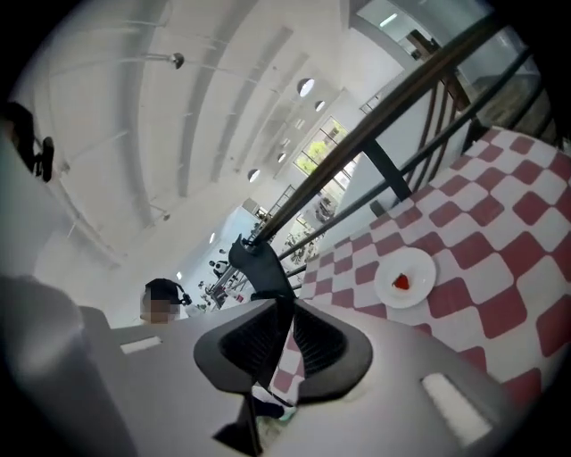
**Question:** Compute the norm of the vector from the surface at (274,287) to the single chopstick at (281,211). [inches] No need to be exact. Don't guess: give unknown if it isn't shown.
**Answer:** unknown

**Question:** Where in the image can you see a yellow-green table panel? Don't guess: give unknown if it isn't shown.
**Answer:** unknown

**Question:** Pick the farther one: the surface at (186,141) or the plate. Don't guess: give unknown if it isn't shown.
**Answer:** the surface at (186,141)

**Question:** From the camera, how far is the surface at (340,263) in inches? No need to be exact.
**Answer:** approximately 19 inches

**Question:** Kindly provide the distance between the surface at (390,178) and the surface at (368,155). [inches] No need to be exact.
**Answer:** approximately 5 inches

